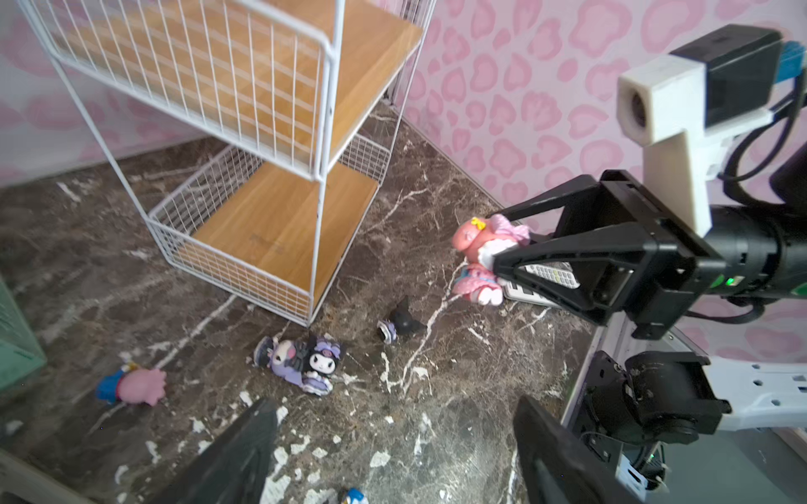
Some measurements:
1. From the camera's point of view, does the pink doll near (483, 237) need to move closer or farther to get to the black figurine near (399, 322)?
Farther.
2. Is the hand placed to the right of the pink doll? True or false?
False.
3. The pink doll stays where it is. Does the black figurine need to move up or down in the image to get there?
Up.
